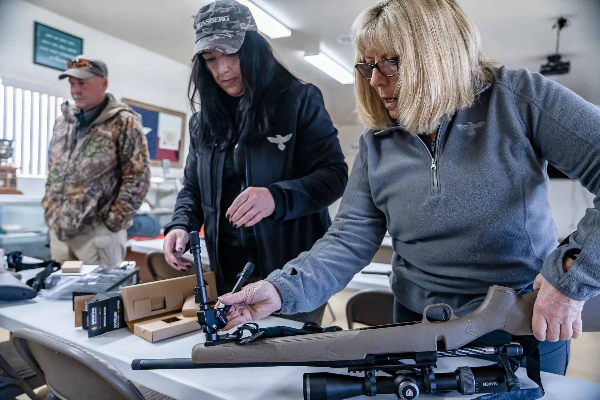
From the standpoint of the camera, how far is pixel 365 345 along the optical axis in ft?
2.29

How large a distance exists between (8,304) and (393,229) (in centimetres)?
124

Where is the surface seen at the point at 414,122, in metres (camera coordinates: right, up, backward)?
(0.25, 0.17, -0.85)

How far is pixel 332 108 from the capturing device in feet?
8.00

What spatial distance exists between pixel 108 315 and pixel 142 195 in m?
1.37

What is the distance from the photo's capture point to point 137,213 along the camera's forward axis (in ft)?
12.1

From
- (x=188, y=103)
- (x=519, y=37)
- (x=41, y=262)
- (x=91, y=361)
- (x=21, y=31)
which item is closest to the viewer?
(x=91, y=361)

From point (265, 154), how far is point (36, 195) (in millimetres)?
3365

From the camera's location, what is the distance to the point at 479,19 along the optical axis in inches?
147

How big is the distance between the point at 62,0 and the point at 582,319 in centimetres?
442

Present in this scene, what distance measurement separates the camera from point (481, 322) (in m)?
0.69

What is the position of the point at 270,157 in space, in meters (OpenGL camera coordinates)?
(-0.10, 0.14, -1.28)

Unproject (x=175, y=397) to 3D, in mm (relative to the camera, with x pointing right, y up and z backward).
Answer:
(-249, -395, -783)

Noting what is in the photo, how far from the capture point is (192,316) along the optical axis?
1104 millimetres

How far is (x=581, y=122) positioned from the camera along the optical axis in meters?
0.70

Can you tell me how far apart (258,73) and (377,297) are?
1.06 metres

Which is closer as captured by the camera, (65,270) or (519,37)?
(65,270)

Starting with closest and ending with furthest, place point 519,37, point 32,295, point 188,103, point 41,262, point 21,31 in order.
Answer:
1. point 32,295
2. point 188,103
3. point 41,262
4. point 21,31
5. point 519,37

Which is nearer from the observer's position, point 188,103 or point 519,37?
point 188,103

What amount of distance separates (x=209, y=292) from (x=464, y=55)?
95 cm

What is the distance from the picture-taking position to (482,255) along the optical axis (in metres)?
0.83

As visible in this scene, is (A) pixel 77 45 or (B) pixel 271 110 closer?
(B) pixel 271 110

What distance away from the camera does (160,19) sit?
3711mm
